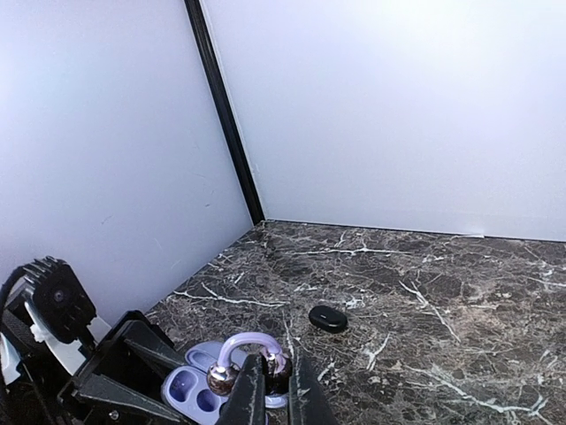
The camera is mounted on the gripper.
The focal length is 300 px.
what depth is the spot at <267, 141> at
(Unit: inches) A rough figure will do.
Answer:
32
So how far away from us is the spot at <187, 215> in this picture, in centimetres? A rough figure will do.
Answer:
76
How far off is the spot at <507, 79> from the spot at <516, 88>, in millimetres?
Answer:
24
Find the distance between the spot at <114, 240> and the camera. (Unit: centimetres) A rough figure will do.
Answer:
61
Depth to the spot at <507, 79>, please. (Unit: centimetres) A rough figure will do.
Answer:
40
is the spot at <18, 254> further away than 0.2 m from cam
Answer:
Yes.
